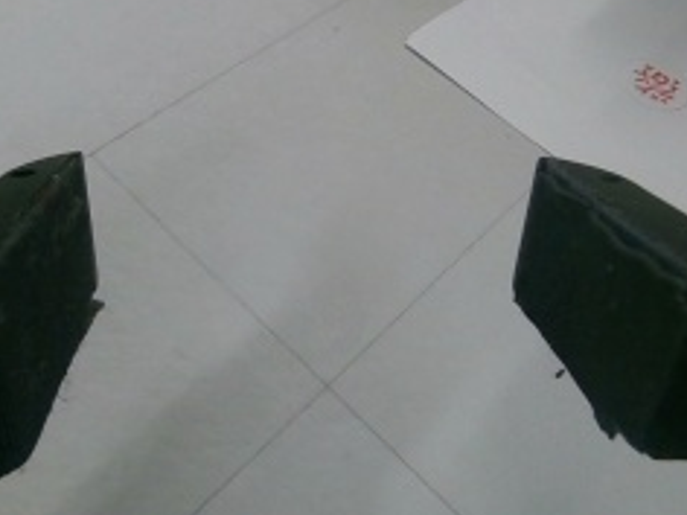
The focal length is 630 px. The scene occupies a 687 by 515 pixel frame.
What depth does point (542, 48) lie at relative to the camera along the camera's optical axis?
0.725 ft

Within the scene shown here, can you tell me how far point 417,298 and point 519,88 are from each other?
0.088 m

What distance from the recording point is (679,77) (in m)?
0.223

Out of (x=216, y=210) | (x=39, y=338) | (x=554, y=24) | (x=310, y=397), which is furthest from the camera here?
(x=554, y=24)

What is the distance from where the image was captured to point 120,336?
14.2 cm

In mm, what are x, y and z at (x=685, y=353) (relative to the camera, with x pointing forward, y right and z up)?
(71, 35, -10)

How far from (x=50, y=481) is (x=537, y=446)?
10.6 centimetres

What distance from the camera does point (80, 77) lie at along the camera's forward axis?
0.181 meters

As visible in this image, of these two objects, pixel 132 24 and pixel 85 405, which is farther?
pixel 132 24

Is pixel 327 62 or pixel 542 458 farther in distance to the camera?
pixel 327 62

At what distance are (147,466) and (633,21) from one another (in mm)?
219

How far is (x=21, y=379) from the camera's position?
7.4 centimetres

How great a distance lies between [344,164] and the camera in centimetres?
18.1

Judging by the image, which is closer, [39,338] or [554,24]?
[39,338]

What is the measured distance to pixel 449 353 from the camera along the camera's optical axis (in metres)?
0.156

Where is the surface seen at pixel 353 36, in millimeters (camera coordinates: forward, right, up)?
(210, 3, 73)

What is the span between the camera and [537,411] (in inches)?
5.99

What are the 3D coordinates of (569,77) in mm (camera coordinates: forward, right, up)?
(215, 72, 59)

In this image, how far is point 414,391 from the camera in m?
0.149

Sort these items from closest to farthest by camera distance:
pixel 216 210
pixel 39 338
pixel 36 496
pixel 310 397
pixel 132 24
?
pixel 39 338, pixel 36 496, pixel 310 397, pixel 216 210, pixel 132 24

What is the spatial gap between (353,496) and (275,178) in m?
0.085

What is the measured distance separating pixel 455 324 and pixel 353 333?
1.02 inches

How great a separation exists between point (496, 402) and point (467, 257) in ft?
0.129
